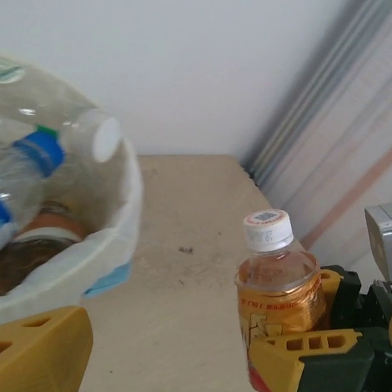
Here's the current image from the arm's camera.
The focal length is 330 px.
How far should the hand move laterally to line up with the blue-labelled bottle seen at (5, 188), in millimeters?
Left 138 mm.

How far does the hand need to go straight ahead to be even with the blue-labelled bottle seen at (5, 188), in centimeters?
10.3 cm.

